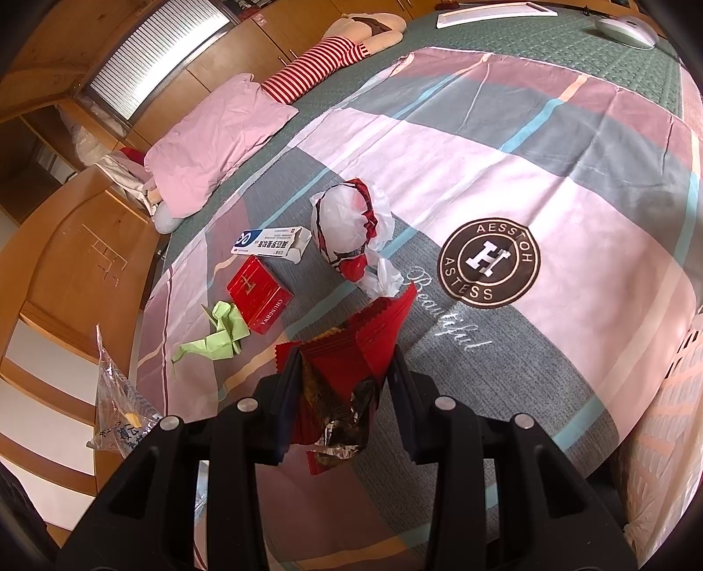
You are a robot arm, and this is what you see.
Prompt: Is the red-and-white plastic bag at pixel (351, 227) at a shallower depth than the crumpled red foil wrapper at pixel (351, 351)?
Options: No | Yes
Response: No

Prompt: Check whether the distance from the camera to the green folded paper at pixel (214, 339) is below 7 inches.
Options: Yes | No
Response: No

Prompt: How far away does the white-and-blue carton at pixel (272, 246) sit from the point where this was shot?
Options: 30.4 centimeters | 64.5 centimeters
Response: 30.4 centimeters

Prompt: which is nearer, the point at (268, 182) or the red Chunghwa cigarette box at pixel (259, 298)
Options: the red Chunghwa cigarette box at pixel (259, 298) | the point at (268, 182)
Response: the red Chunghwa cigarette box at pixel (259, 298)

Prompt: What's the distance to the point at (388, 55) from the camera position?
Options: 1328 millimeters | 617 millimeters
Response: 617 millimeters

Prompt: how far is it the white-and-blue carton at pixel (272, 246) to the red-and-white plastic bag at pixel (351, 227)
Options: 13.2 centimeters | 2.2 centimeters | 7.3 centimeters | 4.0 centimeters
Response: 13.2 centimeters

